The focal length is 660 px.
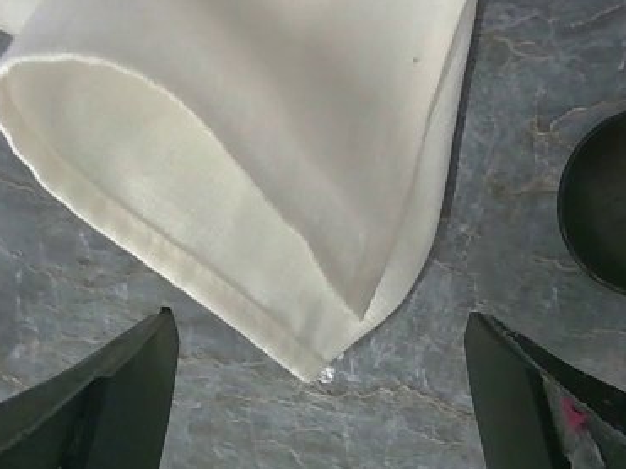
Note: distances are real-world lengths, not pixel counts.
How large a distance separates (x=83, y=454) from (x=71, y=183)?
3.55 inches

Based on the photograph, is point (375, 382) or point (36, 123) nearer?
point (36, 123)

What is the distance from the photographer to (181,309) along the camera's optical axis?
258 mm

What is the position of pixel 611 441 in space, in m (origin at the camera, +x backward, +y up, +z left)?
(-0.078, -0.025, -0.036)

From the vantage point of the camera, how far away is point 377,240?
0.620 ft

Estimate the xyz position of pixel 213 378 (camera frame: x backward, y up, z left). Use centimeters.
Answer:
(-25.6, -5.6, 3.8)

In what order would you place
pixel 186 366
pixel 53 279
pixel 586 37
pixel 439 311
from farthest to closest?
pixel 53 279 → pixel 186 366 → pixel 439 311 → pixel 586 37

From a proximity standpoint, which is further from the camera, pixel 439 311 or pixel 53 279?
pixel 53 279

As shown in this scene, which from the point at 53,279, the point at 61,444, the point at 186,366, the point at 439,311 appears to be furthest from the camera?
the point at 53,279

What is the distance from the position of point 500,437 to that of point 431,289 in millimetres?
93

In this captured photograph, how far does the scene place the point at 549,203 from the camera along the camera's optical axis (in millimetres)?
193

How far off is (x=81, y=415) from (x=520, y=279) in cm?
14.3

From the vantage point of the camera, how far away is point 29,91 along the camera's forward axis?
155 mm

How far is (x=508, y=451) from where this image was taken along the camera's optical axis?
0.115m

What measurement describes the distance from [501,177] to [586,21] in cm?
4.9

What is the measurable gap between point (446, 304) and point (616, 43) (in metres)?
0.091

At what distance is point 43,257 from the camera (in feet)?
0.942

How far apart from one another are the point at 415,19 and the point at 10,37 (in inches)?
6.98

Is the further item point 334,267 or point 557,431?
point 334,267

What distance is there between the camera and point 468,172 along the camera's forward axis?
0.663 feet

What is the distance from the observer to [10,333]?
0.995 ft

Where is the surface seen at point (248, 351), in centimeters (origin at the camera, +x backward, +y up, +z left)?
(-24.7, -4.4, 2.4)

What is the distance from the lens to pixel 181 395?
26.4 cm
